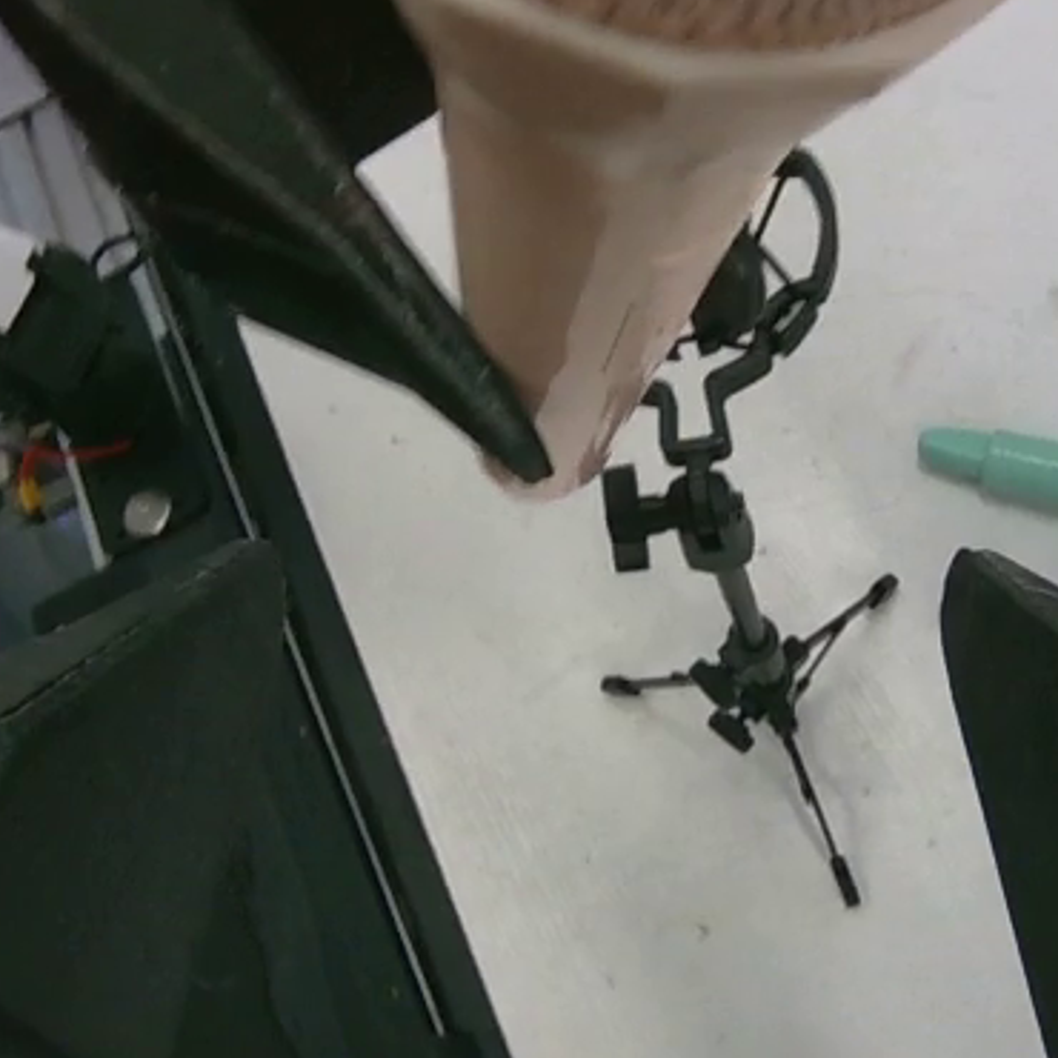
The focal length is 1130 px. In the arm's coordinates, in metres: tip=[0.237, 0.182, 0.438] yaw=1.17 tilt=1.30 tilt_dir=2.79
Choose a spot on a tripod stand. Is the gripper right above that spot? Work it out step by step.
Tripod stand: at (693, 498)
Where the gripper would land: (773, 836)
Offset right in the picture: about -0.003 m
Offset up in the picture: about 0.062 m
Picture right, in the arm's axes = (cos(yaw), sin(yaw)) = (cos(1.17), sin(1.17)) = (0.390, 0.921)
Picture up, in the arm's axes = (-sin(yaw), cos(yaw)) = (-0.921, 0.390)
Move = offset right * picture right + offset up * picture up = -0.003 * (0.390, 0.921) + 0.062 * (-0.921, 0.390) = (-0.058, 0.021) m
Goal = tip + move = (0.237, 0.182) + (-0.058, 0.021) = (0.179, 0.203) m
Distance to move = sqrt((-0.058)^2 + 0.021^2) = 0.062 m
Lined up (within 0.02 m)? 0.062 >= 0.02, so no
